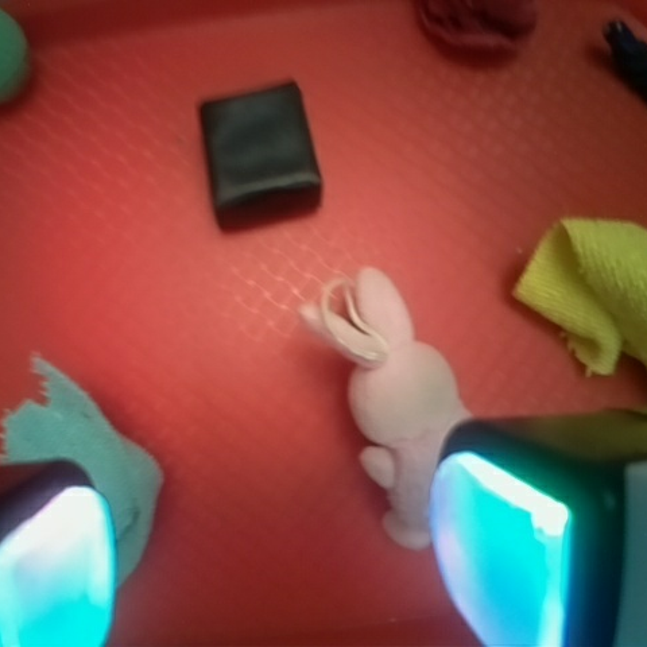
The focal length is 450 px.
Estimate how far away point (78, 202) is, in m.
0.187
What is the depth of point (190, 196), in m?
0.186
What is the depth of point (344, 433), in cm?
17.5
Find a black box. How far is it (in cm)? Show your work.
Pixel: (260, 151)
Opposite edges: (244, 93), (272, 212)
Apparent size = √((272 - 244)² + (212 - 93)²) = 122 px
Physical size ≈ 4.6 cm
Depth = focal length · physical size / apparent size = 450 · 4.6 / 122 = 17.0 cm
